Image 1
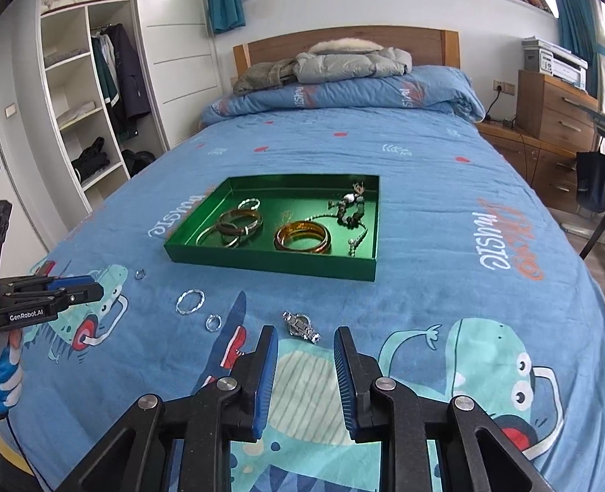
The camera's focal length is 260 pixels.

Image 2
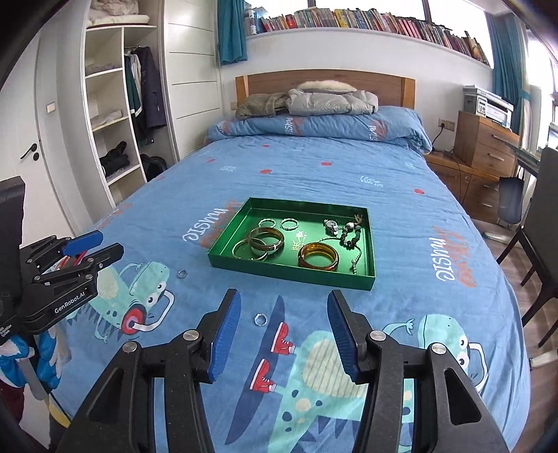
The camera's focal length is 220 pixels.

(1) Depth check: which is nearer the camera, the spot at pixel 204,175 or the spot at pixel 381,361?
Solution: The spot at pixel 381,361
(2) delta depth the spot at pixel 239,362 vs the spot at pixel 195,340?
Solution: Roughly 18.6 cm
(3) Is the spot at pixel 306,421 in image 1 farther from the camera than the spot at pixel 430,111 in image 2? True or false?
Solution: False
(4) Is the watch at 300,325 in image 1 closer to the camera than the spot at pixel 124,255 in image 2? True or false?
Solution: True
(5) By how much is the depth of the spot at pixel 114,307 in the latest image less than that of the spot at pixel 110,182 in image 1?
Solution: 101.2 cm
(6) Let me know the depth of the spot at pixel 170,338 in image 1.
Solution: Roughly 26.8 cm
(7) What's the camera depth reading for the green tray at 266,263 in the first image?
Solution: Roughly 31.9 cm
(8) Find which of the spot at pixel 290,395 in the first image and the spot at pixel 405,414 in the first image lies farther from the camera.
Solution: The spot at pixel 290,395 in the first image
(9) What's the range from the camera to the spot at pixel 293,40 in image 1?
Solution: Roughly 141.8 cm
